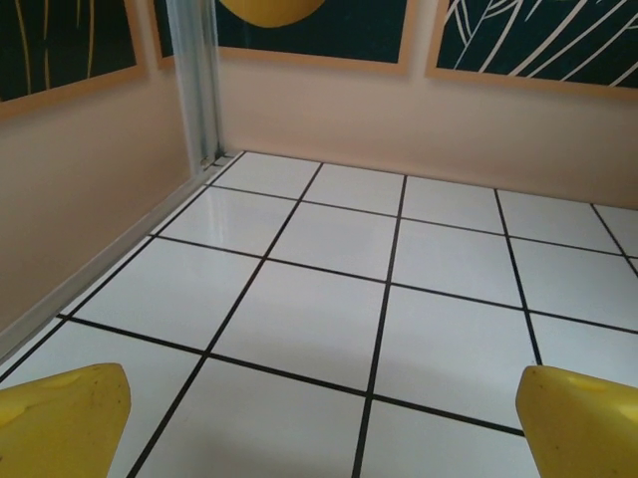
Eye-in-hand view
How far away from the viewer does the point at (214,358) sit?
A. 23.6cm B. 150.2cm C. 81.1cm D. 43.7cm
A.
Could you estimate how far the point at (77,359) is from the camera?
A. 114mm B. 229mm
B.
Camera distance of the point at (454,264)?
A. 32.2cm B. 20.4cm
A.
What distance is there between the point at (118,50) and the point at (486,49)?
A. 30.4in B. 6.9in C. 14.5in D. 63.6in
C.
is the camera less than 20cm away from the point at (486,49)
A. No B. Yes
A.
